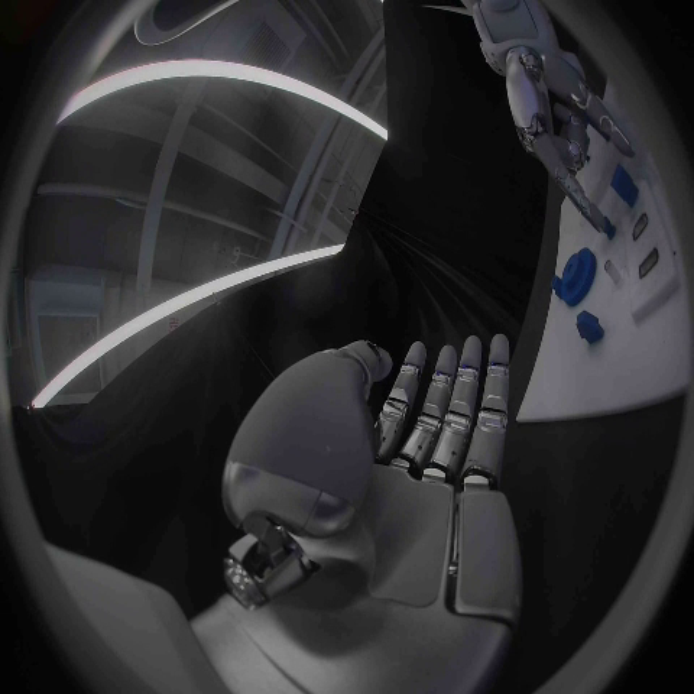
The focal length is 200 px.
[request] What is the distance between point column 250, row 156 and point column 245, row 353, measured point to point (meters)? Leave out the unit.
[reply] 1.95
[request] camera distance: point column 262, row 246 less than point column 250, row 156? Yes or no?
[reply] No
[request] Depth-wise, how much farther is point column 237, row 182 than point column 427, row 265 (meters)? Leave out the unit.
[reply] 0.48
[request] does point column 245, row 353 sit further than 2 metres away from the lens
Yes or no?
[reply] No
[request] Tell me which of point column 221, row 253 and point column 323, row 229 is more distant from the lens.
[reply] point column 323, row 229
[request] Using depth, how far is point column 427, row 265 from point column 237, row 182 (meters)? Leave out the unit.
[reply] 2.03
